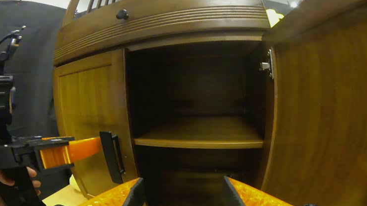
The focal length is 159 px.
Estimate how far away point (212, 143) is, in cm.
27.7
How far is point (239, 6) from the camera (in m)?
0.204
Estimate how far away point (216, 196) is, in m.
0.440
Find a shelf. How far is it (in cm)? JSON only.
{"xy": [202, 132], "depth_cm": 35.2}
